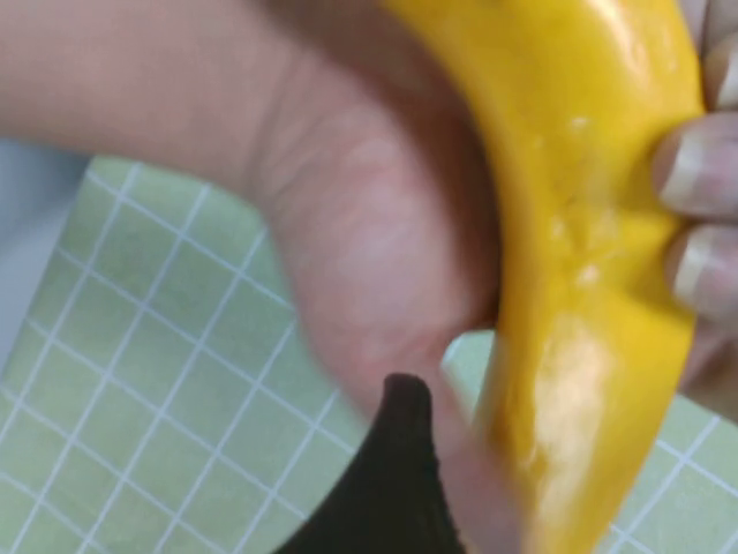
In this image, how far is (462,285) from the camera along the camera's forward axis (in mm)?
138

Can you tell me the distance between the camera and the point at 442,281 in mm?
136

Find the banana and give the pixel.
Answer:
(588,231)

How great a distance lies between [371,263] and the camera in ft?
0.44

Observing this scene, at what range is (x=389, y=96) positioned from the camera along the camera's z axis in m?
0.13

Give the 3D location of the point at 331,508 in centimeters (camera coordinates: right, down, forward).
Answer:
(-0.3, 2.3, 7.3)

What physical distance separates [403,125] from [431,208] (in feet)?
0.06

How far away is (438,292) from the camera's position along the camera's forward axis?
0.448 ft

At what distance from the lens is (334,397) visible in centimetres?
39.9

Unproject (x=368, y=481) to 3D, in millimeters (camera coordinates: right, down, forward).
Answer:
(0, 22, 79)

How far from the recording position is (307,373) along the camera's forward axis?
1.319 ft

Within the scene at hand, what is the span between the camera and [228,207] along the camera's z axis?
0.40m
